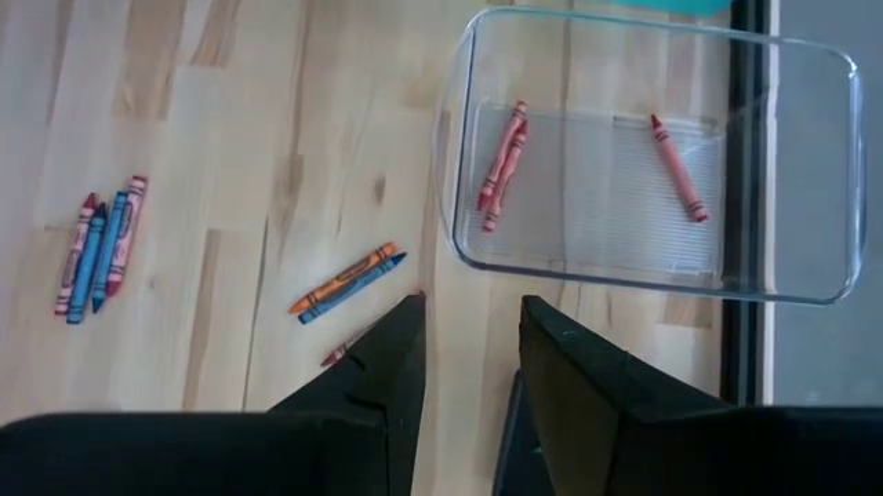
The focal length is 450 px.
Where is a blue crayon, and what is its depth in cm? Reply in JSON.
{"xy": [100, 218], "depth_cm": 33.1}
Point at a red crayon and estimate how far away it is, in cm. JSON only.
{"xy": [685, 186], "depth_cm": 35.2}
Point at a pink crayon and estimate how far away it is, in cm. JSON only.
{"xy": [140, 181], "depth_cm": 33.6}
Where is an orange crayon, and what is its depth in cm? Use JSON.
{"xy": [388, 250], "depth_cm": 33.8}
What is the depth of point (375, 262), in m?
0.34
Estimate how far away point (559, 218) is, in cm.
35.1
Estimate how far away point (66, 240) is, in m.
0.33
